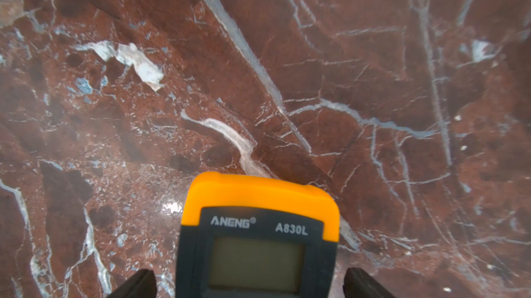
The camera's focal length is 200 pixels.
how far is the hand from the multimeter at (256, 251) at the finger tips
No need to be exact. Answer: 2cm
